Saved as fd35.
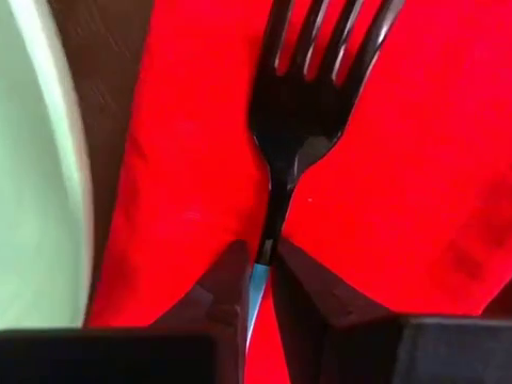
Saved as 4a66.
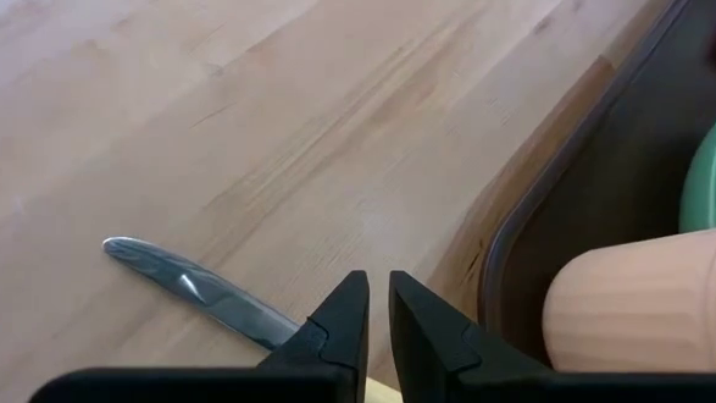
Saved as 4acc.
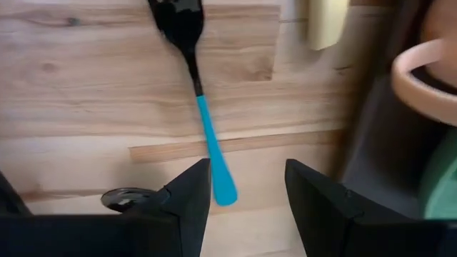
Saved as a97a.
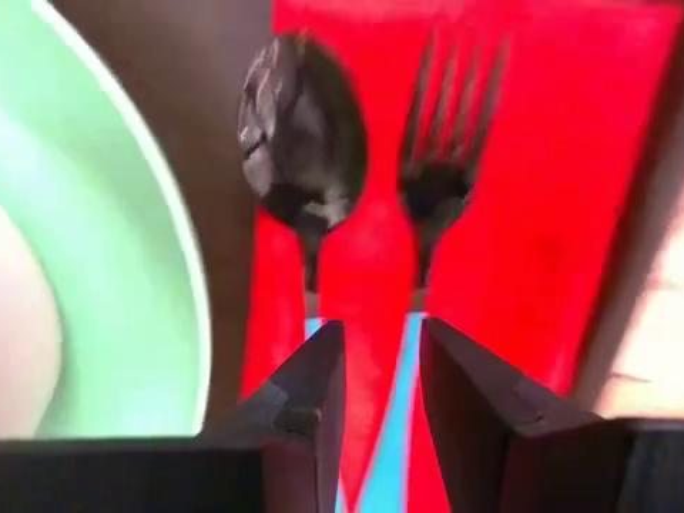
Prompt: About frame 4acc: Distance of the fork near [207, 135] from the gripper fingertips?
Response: roughly 6.3 cm

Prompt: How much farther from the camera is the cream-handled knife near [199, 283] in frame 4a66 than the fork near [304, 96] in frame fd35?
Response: 8.2 cm

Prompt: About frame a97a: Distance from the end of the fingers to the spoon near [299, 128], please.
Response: roughly 6.7 cm

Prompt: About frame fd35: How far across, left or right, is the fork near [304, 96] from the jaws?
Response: right 0.8 cm

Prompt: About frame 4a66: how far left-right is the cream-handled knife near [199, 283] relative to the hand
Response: left 7.2 cm

